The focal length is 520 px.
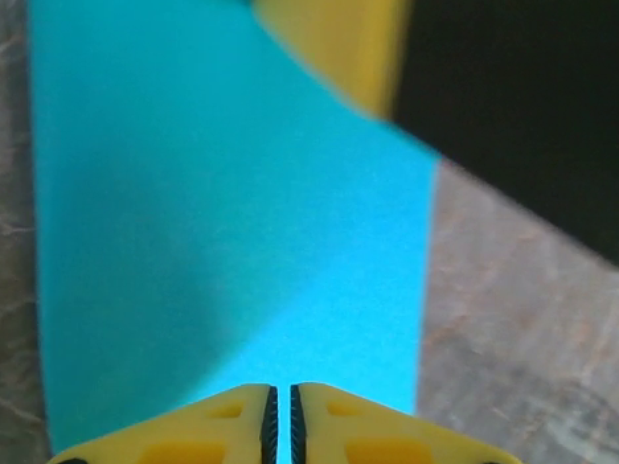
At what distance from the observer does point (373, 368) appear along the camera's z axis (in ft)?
0.446

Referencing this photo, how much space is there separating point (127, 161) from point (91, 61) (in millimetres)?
16

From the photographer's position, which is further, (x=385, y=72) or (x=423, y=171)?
(x=423, y=171)

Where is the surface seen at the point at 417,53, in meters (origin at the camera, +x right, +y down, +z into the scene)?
(0.012, -0.020, 0.059)

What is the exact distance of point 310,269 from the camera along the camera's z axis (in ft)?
0.369

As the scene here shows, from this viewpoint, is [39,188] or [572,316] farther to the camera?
[572,316]

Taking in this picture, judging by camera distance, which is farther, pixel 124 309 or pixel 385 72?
pixel 124 309

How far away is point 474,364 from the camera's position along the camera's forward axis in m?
0.171

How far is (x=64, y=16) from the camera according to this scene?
2.72 inches

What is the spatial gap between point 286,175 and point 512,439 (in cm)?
16.0

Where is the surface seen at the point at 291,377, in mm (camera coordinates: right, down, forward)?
(-4, 32, 118)

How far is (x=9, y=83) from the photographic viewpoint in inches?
2.64

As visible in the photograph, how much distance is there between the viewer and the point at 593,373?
0.245 meters

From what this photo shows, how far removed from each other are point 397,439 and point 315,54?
0.174ft

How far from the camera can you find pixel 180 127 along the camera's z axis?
3.31 inches

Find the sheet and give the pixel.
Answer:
(205, 187)

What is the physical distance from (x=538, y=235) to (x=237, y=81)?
0.128 metres

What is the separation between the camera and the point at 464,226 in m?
0.147
